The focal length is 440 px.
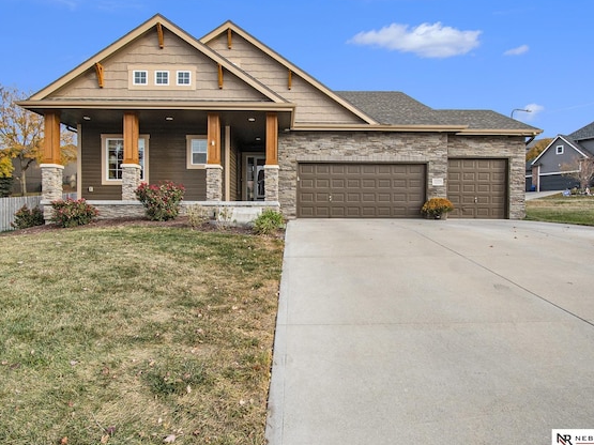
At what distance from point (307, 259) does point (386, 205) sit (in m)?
8.74

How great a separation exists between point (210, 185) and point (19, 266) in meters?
7.35

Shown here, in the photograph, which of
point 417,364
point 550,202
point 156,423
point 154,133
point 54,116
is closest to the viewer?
point 156,423

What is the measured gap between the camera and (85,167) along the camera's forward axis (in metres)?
16.1

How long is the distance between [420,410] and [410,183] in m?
13.8

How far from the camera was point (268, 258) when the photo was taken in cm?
818

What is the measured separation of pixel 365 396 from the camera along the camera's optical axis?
3.46 m

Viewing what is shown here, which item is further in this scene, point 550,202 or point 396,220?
point 550,202

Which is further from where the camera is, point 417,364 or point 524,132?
point 524,132

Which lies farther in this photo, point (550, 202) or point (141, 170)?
point (550, 202)

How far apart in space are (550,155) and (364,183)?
4089 centimetres

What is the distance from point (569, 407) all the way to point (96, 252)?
7.21 meters

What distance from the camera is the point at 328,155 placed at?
52.5ft

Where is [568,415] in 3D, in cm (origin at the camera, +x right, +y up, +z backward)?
(192, -136, -318)

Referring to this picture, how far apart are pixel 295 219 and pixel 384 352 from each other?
11.4 metres

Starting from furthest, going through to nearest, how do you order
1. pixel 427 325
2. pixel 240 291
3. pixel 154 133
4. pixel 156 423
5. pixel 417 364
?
pixel 154 133, pixel 240 291, pixel 427 325, pixel 417 364, pixel 156 423

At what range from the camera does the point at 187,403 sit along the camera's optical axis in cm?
323

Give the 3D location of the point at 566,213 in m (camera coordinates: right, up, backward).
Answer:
(11.94, 0.41, -19.91)

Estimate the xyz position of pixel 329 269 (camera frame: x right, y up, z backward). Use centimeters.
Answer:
(54, -78, -746)

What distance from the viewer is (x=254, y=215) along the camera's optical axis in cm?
1284

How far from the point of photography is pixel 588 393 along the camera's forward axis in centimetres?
347

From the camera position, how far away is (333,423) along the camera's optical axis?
3.11m

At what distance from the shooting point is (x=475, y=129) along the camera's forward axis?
16488 mm
